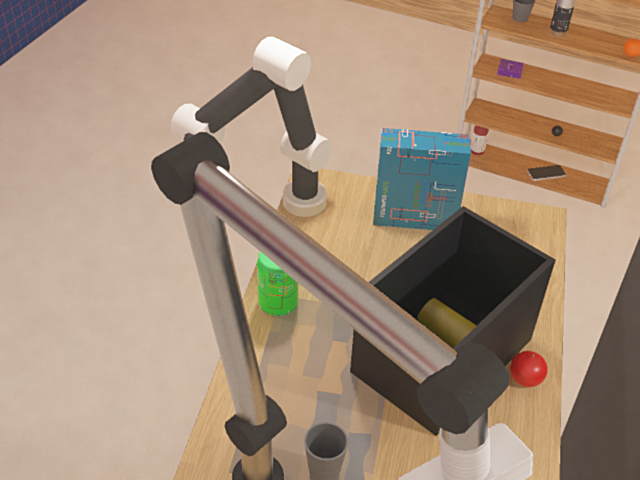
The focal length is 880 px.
the jar located at x=275, y=288 to the box located at x=420, y=177 dist:
39 centimetres.
camera depth of the box located at x=420, y=177:
180 centimetres.
real distance the cup located at x=445, y=322 to the surface at x=308, y=190:
49 centimetres.
greater camera distance (the surface at x=308, y=190, the surface at x=365, y=399):
The surface at x=308, y=190.
the cup located at x=445, y=322 camera depth:
154 centimetres.
nearer to lens (the surface at x=261, y=265 / the surface at x=571, y=120):
The surface at x=261, y=265.
